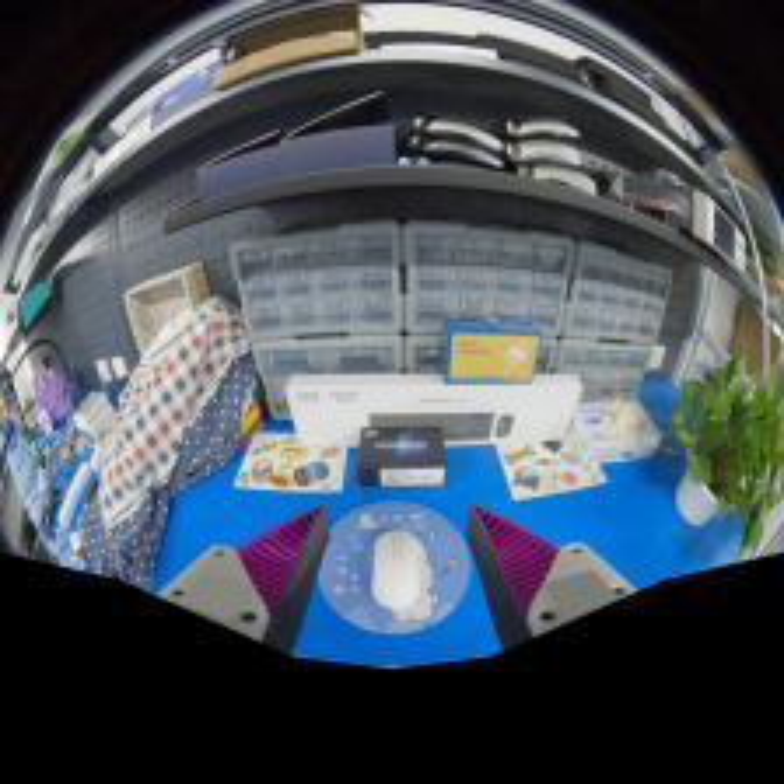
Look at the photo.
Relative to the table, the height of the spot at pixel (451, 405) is ninety-nine millimetres.
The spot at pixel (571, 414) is seventy millimetres above the table.
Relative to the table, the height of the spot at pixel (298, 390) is one hundred thirty-one millimetres.
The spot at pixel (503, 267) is three hundred eighteen millimetres above the table.
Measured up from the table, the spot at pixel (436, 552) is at zero millimetres.
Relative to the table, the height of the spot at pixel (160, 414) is one hundred fifty-four millimetres.
